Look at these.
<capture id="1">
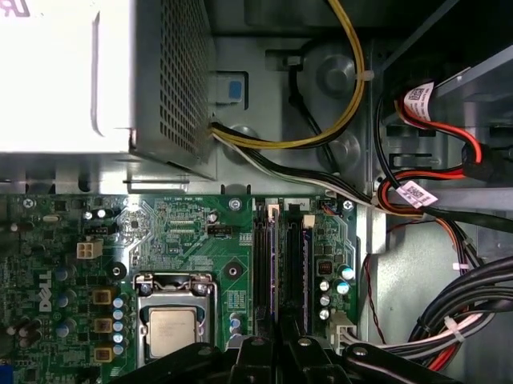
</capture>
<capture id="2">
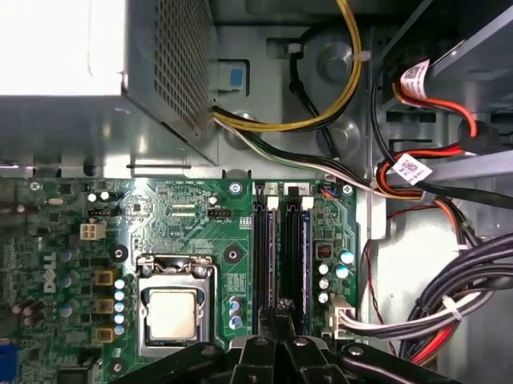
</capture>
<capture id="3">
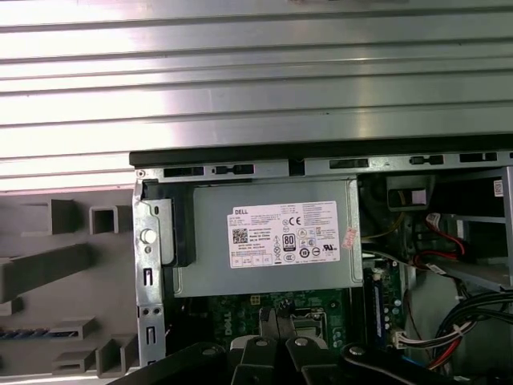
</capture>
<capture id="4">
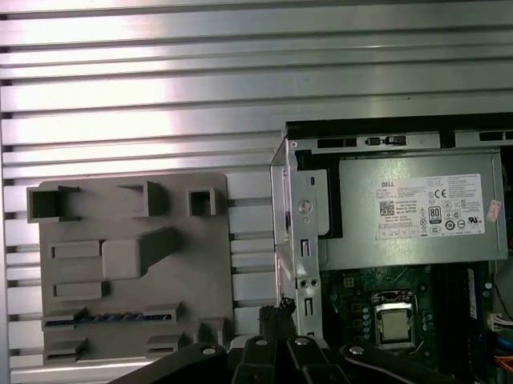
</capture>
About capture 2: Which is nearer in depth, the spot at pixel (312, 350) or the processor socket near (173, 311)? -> the spot at pixel (312, 350)
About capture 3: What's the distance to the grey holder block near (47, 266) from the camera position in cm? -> 29.2 cm
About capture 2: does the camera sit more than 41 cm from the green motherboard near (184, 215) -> no
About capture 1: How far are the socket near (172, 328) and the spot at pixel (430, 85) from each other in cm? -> 19.7 cm
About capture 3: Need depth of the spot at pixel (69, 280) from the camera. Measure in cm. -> 36.6 cm
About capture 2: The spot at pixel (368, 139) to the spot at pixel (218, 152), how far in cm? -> 10.2 cm
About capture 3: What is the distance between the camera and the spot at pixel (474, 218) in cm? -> 26.5 cm
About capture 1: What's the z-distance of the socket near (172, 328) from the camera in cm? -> 19.9 cm
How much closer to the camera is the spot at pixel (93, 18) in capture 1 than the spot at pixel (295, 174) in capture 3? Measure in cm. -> 15.3 cm
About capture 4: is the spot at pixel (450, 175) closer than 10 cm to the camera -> no
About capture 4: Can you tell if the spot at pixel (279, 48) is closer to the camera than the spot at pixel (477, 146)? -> no
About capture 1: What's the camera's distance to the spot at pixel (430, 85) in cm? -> 14.5 cm
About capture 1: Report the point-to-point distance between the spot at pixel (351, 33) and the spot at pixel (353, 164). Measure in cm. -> 9.0 cm
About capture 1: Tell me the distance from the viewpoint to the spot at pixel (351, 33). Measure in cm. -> 14.8 cm
